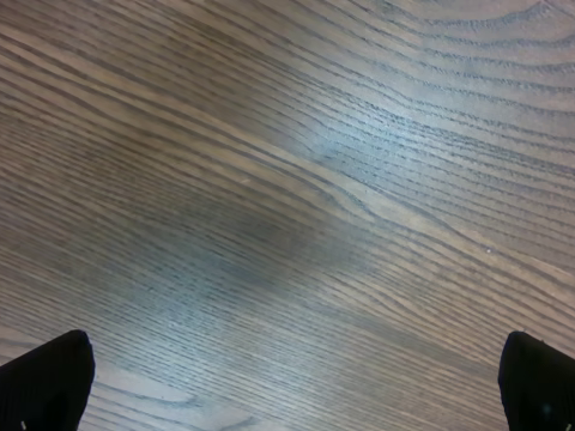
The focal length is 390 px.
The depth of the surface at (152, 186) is 21.2 cm.
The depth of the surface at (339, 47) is 19.8 cm.
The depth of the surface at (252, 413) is 24.7 cm.
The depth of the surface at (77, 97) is 20.1 cm.
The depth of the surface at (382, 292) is 22.9 cm.
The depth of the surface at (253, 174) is 21.2 cm.
